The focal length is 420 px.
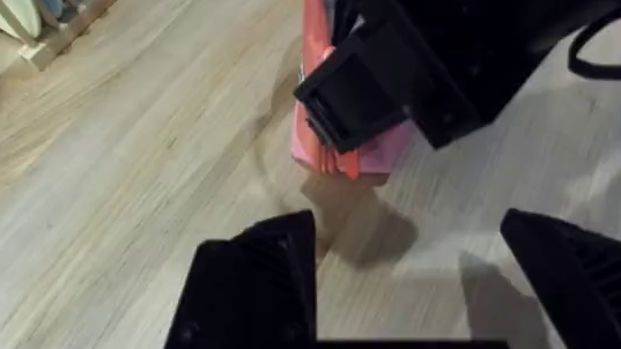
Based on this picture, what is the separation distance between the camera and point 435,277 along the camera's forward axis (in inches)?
10.54

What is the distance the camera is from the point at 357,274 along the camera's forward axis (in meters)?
0.27

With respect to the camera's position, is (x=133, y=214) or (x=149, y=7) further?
(x=149, y=7)

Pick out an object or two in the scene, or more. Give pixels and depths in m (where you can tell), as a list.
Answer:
- wooden rack (45, 20): 0.355 m
- bag (352, 157)

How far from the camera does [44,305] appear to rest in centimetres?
26.9

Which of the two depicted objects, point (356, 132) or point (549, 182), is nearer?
point (356, 132)

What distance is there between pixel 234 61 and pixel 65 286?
21.3 centimetres

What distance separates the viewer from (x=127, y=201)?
0.991 feet

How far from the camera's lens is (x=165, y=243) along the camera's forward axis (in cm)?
28.6

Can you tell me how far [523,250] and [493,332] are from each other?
11.0 centimetres

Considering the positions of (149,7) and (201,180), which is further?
(149,7)

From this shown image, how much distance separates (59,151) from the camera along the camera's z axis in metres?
0.32

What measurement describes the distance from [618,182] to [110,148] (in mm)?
372

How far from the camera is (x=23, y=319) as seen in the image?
265mm

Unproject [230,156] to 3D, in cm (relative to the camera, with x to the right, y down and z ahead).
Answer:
(-6.0, -1.3, 31.7)

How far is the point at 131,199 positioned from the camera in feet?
0.99

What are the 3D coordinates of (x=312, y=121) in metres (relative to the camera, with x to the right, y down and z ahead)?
(0.001, -0.024, 0.193)

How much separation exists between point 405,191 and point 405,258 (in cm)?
4.9
